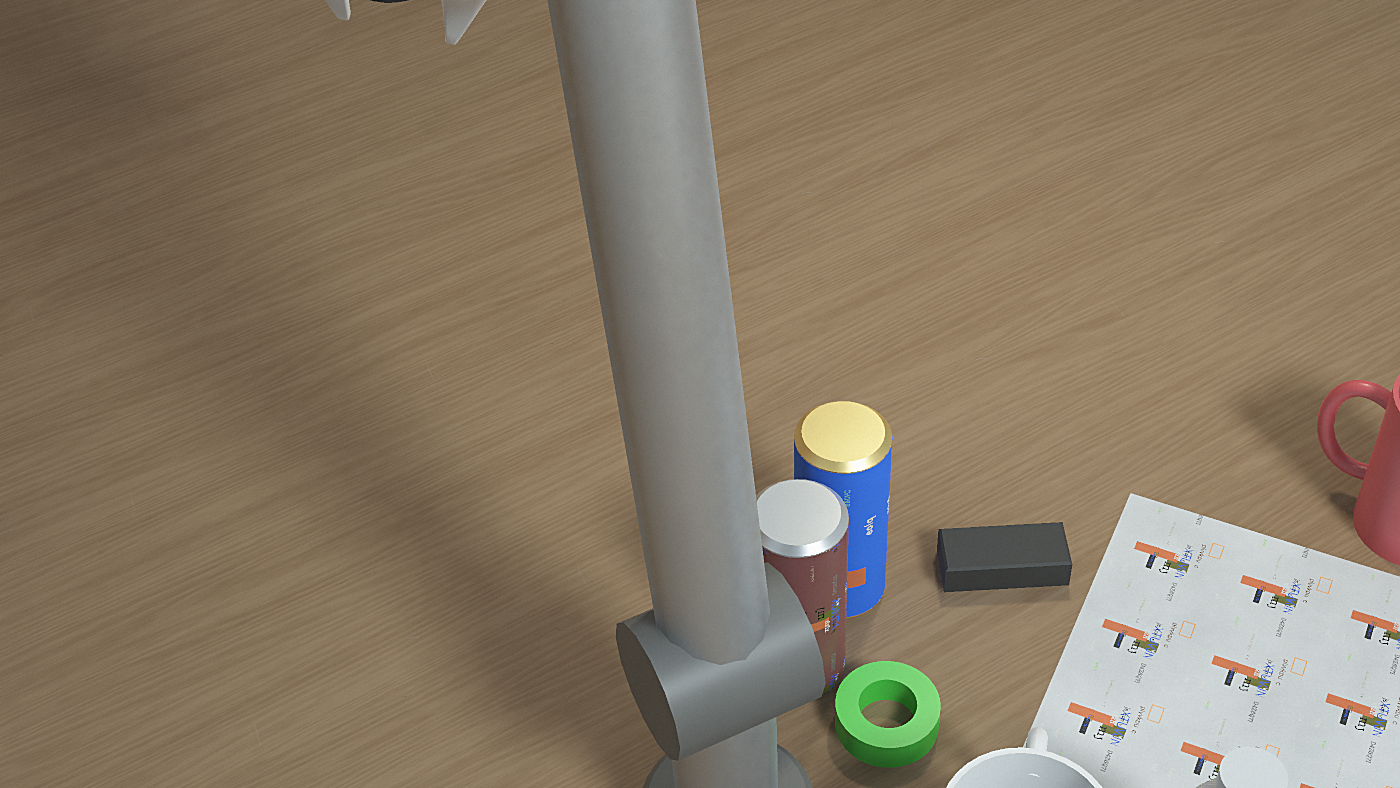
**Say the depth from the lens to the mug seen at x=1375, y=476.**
The depth is 1.075 m.

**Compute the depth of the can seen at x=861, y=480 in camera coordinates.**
It's roughly 0.993 m from the lens.

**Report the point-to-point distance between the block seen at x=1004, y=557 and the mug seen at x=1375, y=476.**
About 0.219 m apart.

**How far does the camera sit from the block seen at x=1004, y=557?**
I'd estimate 1.081 m.

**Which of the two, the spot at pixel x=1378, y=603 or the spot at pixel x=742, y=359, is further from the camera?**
Farther: the spot at pixel x=742, y=359

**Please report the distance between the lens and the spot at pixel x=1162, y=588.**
1.087 m.

